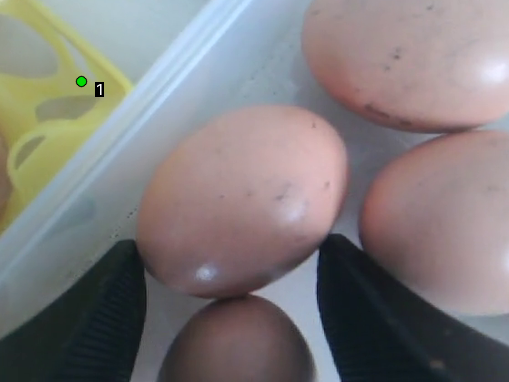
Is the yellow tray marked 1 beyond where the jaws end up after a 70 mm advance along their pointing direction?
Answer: no
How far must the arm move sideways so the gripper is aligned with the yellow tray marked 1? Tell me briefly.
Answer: Roughly 44 mm left.
